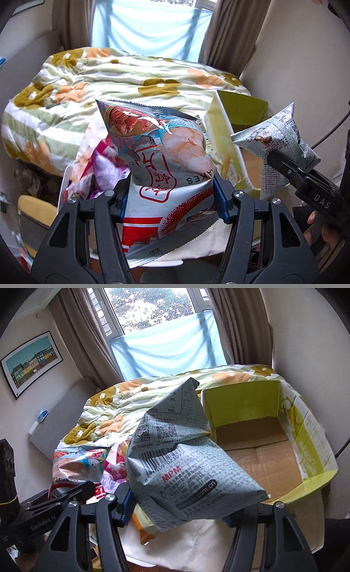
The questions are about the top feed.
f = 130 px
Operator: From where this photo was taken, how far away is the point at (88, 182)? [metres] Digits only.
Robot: 0.191
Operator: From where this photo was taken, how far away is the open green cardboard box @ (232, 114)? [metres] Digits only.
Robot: 0.438
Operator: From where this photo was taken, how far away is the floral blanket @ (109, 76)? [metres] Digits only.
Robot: 0.790
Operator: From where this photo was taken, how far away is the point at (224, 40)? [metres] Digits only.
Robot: 1.060
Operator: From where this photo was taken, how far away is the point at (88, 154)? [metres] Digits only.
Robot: 0.294
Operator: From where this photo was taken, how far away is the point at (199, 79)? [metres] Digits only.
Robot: 0.941
